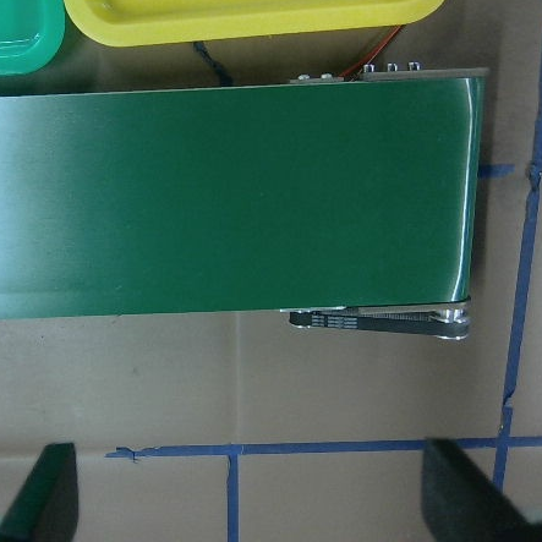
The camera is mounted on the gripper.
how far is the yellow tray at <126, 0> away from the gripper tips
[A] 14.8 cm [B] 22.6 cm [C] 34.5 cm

C

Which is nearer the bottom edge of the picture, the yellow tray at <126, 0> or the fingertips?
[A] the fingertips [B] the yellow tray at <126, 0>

A

